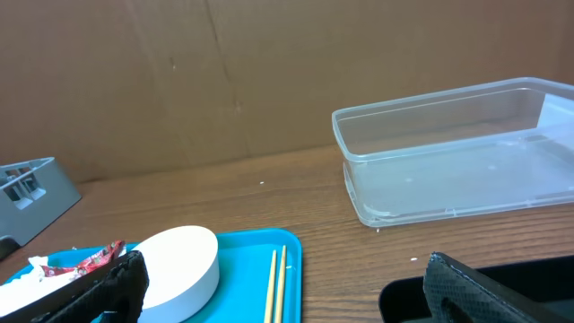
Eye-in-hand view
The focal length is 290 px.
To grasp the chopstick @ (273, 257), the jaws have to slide left.
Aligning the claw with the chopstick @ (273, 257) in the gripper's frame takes 1.4 cm to the left and 18.3 cm down.
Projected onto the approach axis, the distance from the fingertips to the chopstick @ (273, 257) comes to 20.2 cm.
